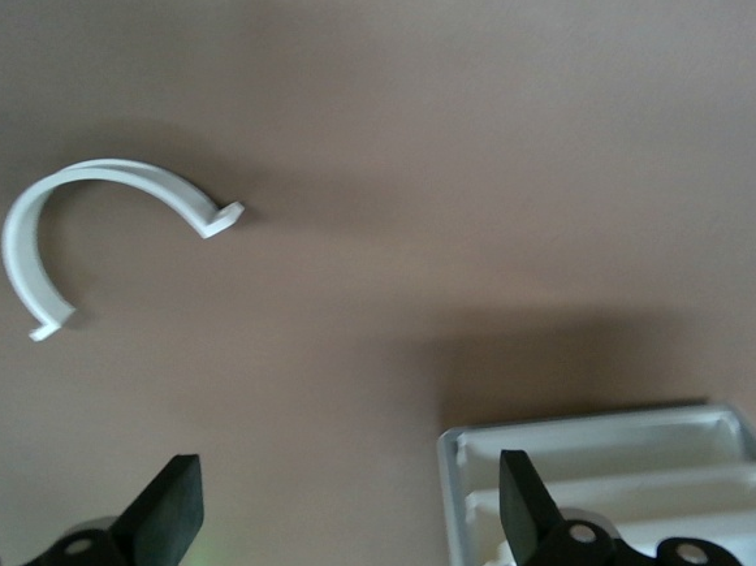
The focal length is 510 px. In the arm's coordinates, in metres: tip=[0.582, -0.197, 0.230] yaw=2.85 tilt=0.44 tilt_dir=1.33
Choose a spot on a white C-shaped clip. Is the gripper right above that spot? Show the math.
White C-shaped clip: pixel (21, 241)
Going straight down, the gripper lands at: (361, 192)
Error right in the image ≈ -0.249 m
Error up in the image ≈ -0.025 m
Image right, in the arm's axes = (cos(yaw), sin(yaw)) = (cos(2.85), sin(2.85)) = (-0.958, 0.287)
Image up, in the arm's axes = (-sin(yaw), cos(yaw)) = (-0.287, -0.958)
Move = error right · image right + error up · image up = -0.249 · (-0.958, 0.287) + (-0.025) · (-0.287, -0.958) = (0.246, -0.048) m
New position = tip + move = (0.582, -0.197) + (0.246, -0.048) = (0.828, -0.245) m
Length of the move = √(0.246² + (-0.048)²) = 0.251 m
Lined up (within 0.02 m)? 0.251 ≥ 0.02, so no
